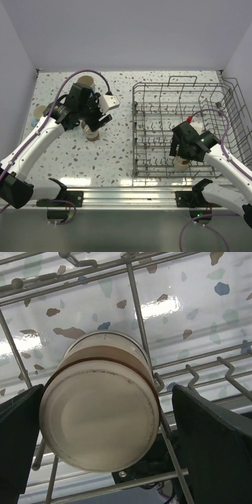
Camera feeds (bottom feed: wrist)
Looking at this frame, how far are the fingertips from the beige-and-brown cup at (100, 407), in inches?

Something like 1.2 in.

